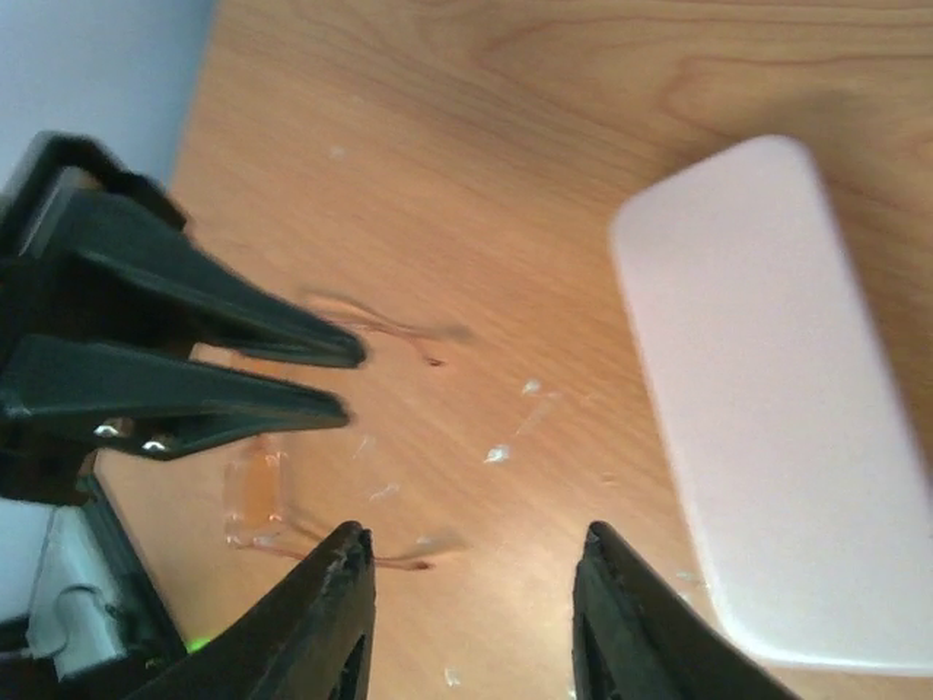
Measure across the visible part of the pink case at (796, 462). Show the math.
True size: about 15.9 cm
Opposite edges: (704, 162), (859, 668)
Size in the image = sqrt((859 - 704)^2 + (668 - 162)^2) = 529 px
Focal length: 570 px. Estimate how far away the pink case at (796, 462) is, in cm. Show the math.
Distance from the camera = focal length * true size / size in the image = 570 * 15.9 / 529 = 17.1 cm
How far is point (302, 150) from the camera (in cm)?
38.8
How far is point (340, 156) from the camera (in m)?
0.362
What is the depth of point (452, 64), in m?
0.304
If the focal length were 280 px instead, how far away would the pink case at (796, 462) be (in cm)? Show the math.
Distance from the camera = focal length * true size / size in the image = 280 * 15.9 / 529 = 8.4 cm
